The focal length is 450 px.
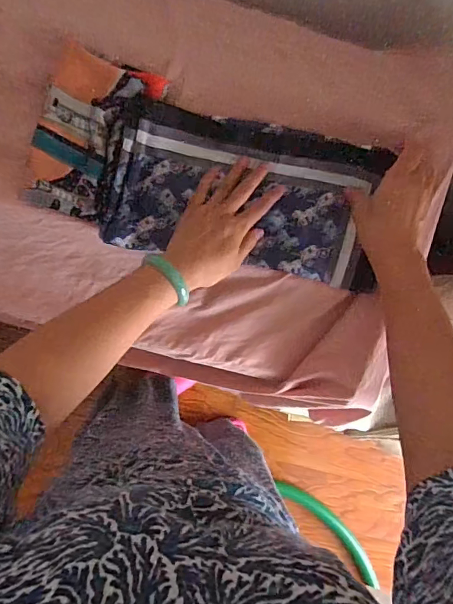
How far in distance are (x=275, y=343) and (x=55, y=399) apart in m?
0.300

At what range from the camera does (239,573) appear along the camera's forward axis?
10.10 inches

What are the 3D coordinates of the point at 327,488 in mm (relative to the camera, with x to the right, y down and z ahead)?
(317, 586, 1423)

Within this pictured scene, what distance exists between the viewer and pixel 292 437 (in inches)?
57.53

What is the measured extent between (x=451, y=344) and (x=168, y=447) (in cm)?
33.8

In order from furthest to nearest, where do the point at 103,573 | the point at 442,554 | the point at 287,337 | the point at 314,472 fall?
the point at 314,472 > the point at 287,337 > the point at 442,554 > the point at 103,573

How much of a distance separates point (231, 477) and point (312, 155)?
38.1 cm

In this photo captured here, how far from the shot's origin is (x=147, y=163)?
0.523 meters

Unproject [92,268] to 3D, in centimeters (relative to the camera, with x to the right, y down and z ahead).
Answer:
(-17.2, -4.3, 58.0)

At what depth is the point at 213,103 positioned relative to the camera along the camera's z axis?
53.4cm

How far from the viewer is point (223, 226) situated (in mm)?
531

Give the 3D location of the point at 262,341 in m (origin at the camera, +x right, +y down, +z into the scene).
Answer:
(0.049, 0.054, 0.611)

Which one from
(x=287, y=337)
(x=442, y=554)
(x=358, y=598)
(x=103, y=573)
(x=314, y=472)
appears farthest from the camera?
(x=314, y=472)

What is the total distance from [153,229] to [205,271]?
9.0 centimetres

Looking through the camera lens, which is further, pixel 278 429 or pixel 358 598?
pixel 278 429

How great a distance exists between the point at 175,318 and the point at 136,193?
0.550 feet

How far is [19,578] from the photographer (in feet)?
0.718

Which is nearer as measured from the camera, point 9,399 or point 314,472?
point 9,399

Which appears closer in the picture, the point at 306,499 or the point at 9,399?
the point at 9,399

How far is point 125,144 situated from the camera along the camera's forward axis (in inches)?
19.83

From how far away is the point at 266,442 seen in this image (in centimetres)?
148.8

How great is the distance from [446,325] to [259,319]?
0.246 m

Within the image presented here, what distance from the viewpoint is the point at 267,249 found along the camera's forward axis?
565mm
